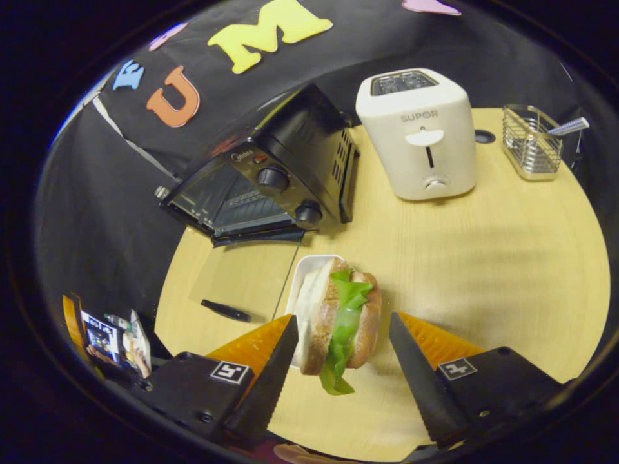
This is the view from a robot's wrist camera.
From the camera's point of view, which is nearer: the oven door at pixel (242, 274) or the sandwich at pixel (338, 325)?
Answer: The sandwich is closer.
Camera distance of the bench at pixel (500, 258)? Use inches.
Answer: Looks like 6.1 inches.
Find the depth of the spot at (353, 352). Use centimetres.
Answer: The camera is 12.3 centimetres from the spot at (353, 352).
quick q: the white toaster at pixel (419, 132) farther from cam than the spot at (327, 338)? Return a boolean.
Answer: True
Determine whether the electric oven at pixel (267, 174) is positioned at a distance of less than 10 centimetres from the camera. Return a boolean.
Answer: False
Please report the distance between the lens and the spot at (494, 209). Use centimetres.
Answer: The spot at (494, 209) sits about 18.6 centimetres away.
